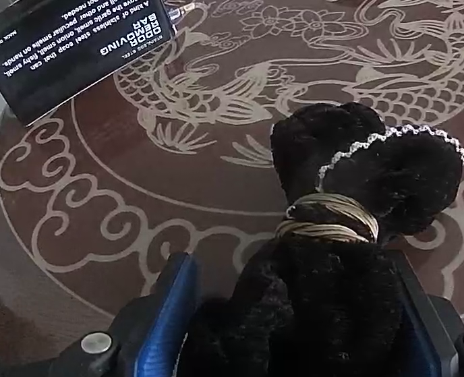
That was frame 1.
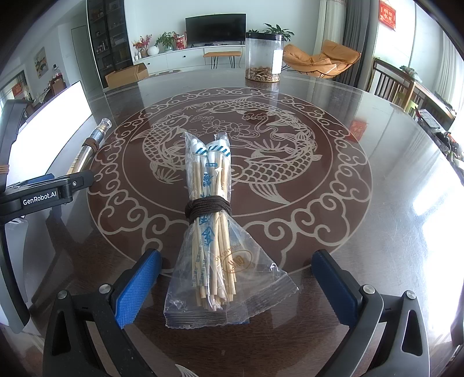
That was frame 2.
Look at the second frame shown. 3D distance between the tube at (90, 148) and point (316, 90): 17.4 inches
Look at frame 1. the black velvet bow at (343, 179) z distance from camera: 4.6 inches
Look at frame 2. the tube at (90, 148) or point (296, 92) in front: the tube at (90, 148)
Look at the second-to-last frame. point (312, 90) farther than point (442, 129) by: 1.1 inches
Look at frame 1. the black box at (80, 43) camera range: 8.0 inches
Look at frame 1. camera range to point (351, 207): 4.4 inches
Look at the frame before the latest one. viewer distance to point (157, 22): 8.7 inches
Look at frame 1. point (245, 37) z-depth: 8.7 inches
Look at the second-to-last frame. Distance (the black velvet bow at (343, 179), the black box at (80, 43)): 6.4 inches
